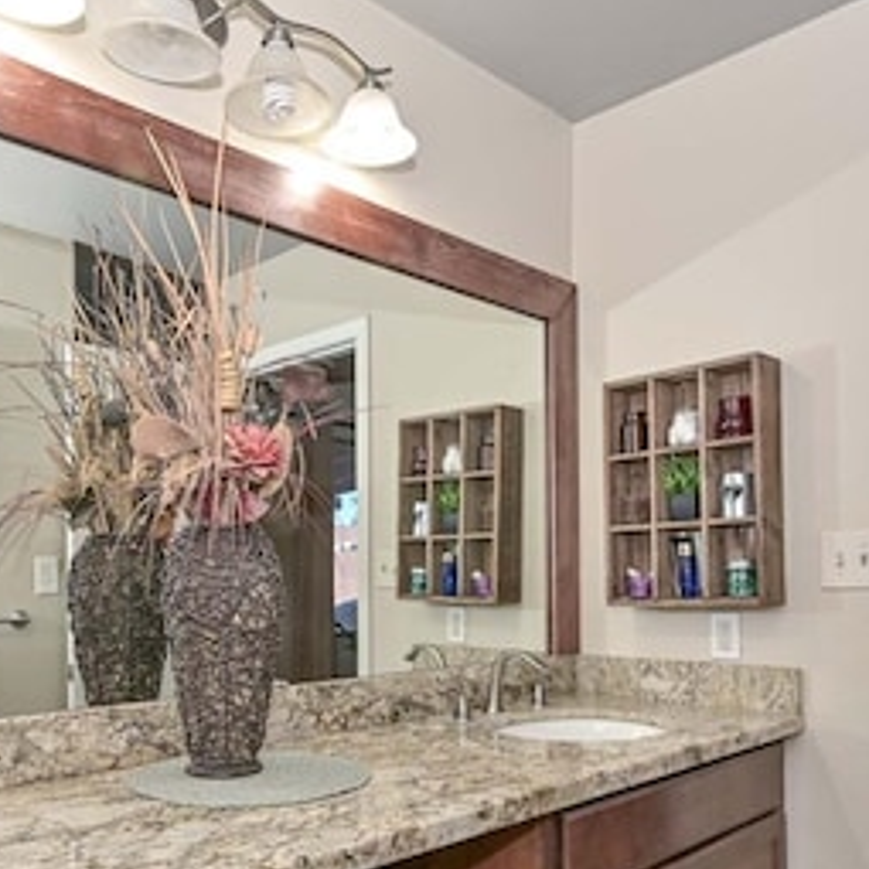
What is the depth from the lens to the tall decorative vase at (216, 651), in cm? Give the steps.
Opposite edges: (222, 526), (222, 778)
True span across the view ≈ 37.7 cm
Span in the image = 778 - 526 = 252 px
Focal length ≈ 920 px
Depth = focal length * true span / span in the image = 920 * 37.7 / 252 = 137.6 cm
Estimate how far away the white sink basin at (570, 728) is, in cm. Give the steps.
Opposite edges: (498, 730), (663, 730)
True span across the view ≈ 36.5 cm
Span in the image = 663 - 498 = 165 px
Depth = focal length * true span / span in the image = 920 * 36.5 / 165 = 203.5 cm
